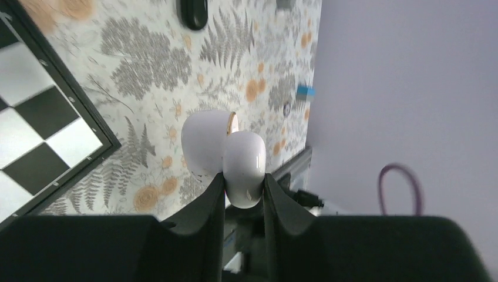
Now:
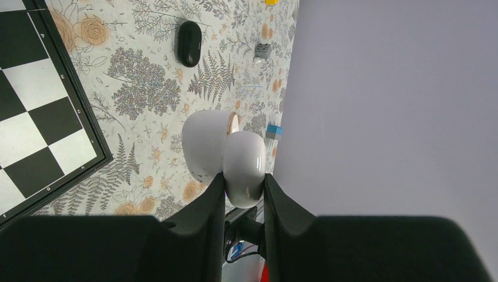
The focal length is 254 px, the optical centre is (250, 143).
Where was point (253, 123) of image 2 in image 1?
[281, 85]
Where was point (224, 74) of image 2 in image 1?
[241, 33]
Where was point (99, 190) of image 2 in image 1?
[115, 177]
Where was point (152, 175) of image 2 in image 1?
[170, 155]
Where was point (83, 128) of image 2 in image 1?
[80, 117]
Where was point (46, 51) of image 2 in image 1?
[17, 36]
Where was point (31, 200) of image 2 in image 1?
[39, 197]
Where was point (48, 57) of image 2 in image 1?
[21, 43]
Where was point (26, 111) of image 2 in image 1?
[11, 107]
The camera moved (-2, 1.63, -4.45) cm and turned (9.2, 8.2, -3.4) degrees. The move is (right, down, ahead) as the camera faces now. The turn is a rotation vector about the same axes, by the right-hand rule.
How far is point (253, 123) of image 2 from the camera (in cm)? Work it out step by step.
Same point in image 1: (281, 85)
Lens distortion: small
Corrected for the turn = (281, 85) rotated by (-9.2, -8.2, 3.4) degrees = (246, 128)
Parallax in x = 246 - 253 = -7 px, too small to triangulate
Estimated depth ≈ 69.7 cm
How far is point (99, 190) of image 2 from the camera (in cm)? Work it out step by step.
Same point in image 1: (115, 177)
Lens distortion: small
Corrected for the turn = (115, 177) rotated by (-9.2, -8.2, 3.4) degrees = (55, 215)
Parallax in x = 55 - 99 = -44 px
Pixels from centre = 55 - 250 = -195 px
Depth = (focal length × move right - pixels from centre × move ahead) / parallax = (254 × (-2) - (-195) × (-4.45)) / (-44) = (-508 - 867.75) / (-44) = -1375.75 / (-44) = 31.3 cm
